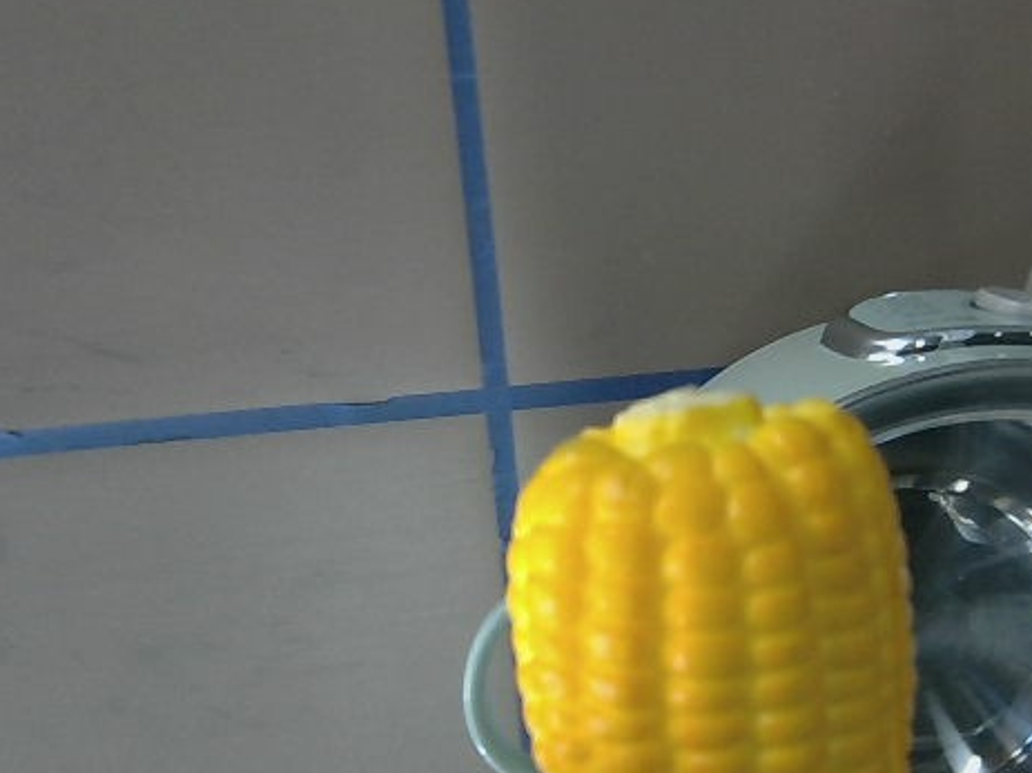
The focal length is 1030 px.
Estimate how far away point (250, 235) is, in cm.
36.8
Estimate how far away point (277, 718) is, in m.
0.407
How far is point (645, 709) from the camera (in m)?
0.111
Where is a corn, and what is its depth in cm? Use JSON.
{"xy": [714, 647], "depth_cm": 10.9}
